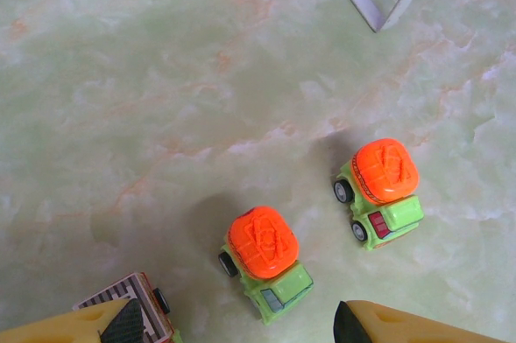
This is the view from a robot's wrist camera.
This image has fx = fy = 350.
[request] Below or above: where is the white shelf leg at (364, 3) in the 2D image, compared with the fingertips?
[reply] above
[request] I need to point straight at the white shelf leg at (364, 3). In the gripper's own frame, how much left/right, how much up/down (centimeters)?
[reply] right: 8.3 centimeters, up: 6.9 centimeters
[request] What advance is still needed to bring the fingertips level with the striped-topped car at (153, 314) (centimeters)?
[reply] 2.1 centimeters
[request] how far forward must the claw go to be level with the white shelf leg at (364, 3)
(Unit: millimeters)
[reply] 196 millimeters
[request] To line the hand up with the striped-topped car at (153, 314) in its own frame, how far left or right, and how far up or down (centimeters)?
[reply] left: 3.3 centimeters, down: 3.3 centimeters
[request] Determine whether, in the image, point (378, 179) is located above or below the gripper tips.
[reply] above
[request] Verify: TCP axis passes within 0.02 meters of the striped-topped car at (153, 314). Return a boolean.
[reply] false
